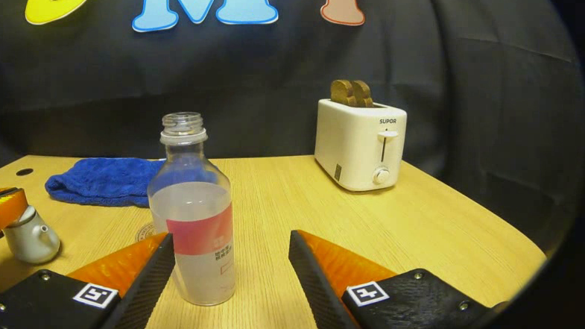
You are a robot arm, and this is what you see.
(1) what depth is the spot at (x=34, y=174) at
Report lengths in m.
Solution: 0.326
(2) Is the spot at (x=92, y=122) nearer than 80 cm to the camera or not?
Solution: yes
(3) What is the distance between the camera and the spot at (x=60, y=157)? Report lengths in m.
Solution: 0.447
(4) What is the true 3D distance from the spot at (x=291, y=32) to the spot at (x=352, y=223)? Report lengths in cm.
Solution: 47.6
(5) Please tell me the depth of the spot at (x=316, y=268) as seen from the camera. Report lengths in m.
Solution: 0.106
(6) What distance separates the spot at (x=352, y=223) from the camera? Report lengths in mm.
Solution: 322
